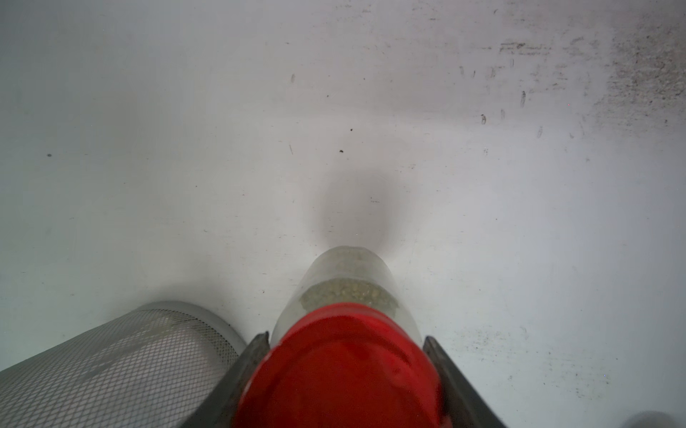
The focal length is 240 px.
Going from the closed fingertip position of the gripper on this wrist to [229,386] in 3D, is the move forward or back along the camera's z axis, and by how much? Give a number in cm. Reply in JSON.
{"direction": "back", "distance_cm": 2.9}

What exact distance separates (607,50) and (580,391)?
1.033 ft

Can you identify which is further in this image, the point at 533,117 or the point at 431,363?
the point at 533,117

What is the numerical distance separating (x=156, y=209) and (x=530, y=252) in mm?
385

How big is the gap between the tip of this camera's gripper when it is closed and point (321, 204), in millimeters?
161

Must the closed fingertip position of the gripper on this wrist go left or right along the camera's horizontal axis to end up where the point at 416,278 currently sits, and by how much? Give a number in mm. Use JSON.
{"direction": "right", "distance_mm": 72}

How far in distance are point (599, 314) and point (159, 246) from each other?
458mm

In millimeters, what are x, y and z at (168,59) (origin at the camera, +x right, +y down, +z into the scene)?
(-177, -143, 239)

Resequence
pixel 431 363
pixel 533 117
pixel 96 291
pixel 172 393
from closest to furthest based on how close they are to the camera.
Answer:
pixel 431 363 < pixel 172 393 < pixel 533 117 < pixel 96 291

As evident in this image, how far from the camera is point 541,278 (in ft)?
0.789

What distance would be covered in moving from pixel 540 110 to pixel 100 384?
0.397 metres

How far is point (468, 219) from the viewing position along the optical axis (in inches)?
9.40

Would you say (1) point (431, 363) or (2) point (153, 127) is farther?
(2) point (153, 127)

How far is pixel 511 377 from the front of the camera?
0.821 feet

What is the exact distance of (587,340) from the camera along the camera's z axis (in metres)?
0.244

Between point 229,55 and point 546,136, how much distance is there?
0.316 m

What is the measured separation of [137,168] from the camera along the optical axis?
0.248m

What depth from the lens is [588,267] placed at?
23.8 cm

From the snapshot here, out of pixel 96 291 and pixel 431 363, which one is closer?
pixel 431 363

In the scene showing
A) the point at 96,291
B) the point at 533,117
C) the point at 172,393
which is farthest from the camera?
the point at 96,291

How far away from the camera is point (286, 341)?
69 mm

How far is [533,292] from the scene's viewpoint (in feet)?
0.794

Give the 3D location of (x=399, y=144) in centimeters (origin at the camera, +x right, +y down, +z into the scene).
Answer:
(5.3, -6.2, 23.5)

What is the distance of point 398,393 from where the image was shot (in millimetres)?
63

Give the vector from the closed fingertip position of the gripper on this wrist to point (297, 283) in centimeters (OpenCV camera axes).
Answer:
(-5.1, 1.9, 15.5)

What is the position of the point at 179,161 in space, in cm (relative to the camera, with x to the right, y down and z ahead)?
(-17.0, -4.9, 24.6)

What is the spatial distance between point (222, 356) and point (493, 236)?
0.282 metres
